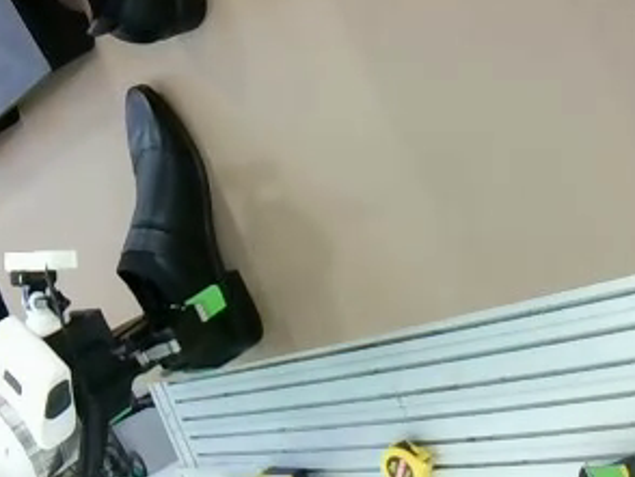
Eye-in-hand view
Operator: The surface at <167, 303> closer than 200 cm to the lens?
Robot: yep
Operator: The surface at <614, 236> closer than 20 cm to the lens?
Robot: nope
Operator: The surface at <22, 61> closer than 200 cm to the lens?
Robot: yep
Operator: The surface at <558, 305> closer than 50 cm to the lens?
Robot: nope
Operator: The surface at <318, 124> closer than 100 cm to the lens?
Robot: yep
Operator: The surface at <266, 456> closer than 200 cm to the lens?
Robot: yep
